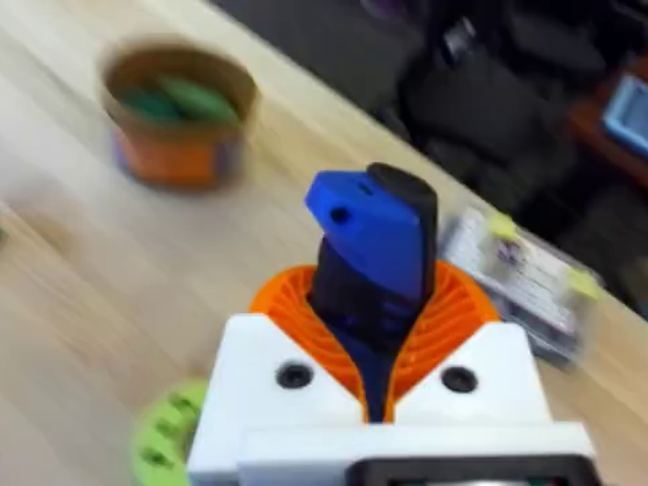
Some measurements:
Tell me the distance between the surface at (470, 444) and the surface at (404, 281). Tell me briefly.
The distance from the surface at (470, 444) to the surface at (404, 281) is 7.1 cm.
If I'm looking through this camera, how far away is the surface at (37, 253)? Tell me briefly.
The camera sees the surface at (37, 253) at a depth of 42.4 cm.
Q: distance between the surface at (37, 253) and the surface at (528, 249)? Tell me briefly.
Straight-line distance, the surface at (37, 253) to the surface at (528, 249): 47.1 cm.
